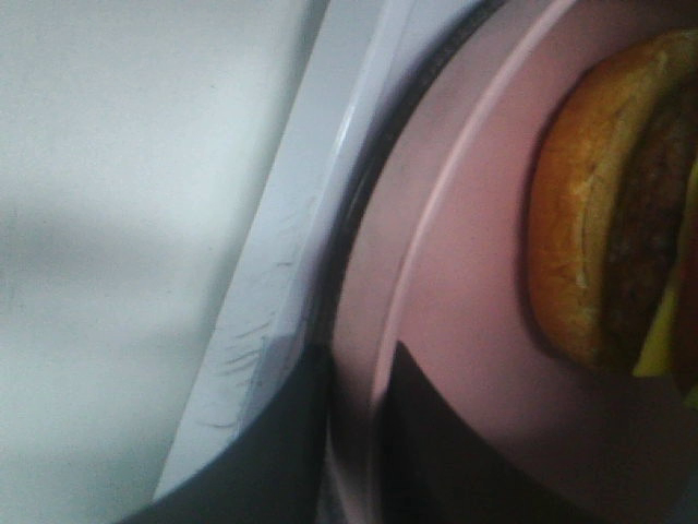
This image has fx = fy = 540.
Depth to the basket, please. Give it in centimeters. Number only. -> no basket visible
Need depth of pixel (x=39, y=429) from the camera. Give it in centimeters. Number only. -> 15.3
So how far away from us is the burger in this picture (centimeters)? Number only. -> 14.5
